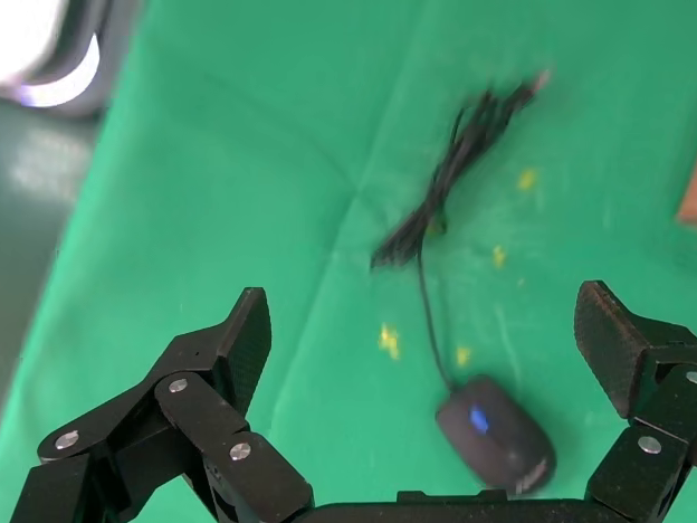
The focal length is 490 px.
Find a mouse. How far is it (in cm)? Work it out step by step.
Pixel: (500, 441)
Opposite edges: (452, 391), (542, 486)
Size in pixels = sqrt((542 - 452)**2 + (486 - 391)**2) = 131 px
Real size ~ 8.5 cm
Depth = focal length * real size / size in pixels = 490 * 8.5 / 131 = 31.8 cm
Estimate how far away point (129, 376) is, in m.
0.300
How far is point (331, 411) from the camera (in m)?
0.333
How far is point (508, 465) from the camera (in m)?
0.322
